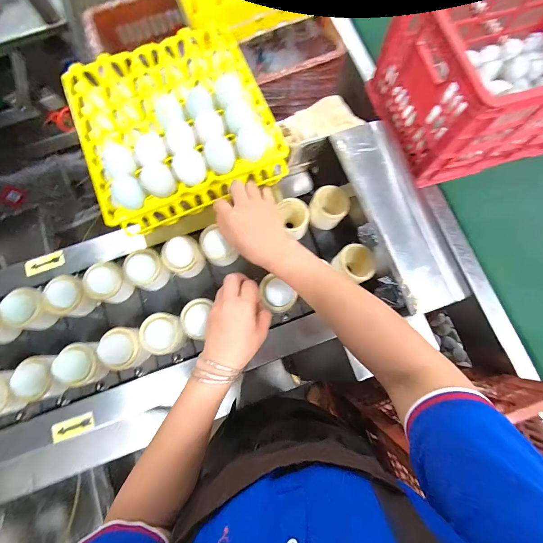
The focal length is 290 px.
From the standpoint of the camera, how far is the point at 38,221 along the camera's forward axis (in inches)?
49.30

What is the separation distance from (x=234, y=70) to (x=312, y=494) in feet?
1.987

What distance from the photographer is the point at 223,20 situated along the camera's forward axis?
522 millimetres

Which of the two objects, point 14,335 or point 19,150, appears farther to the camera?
point 19,150

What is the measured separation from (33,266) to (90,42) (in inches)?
18.64

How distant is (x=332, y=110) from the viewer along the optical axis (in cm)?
54.3

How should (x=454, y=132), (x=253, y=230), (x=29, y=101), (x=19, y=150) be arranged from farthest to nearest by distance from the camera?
(x=19, y=150) > (x=29, y=101) > (x=454, y=132) > (x=253, y=230)

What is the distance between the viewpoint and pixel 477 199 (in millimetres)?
744

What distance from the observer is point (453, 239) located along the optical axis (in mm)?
632

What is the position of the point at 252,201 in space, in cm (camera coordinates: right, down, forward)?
(-2.7, -9.8, 41.2)

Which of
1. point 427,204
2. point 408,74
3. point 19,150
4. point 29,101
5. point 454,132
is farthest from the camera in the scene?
point 19,150

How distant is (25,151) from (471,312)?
6.035 ft

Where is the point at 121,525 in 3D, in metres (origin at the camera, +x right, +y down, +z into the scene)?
(-0.156, 0.263, 0.298)

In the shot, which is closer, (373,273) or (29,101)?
(373,273)

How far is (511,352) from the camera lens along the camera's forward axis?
582mm

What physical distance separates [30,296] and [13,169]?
1.338 metres

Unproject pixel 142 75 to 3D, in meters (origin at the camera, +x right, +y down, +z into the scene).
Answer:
(-0.215, -0.327, 0.487)

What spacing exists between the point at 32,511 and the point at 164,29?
63.73 inches

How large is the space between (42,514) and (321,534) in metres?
1.400

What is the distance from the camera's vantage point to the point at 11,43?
102.0 centimetres

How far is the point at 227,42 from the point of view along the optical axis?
50.2 centimetres

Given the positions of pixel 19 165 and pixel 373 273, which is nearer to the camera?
pixel 373 273

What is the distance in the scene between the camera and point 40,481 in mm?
659
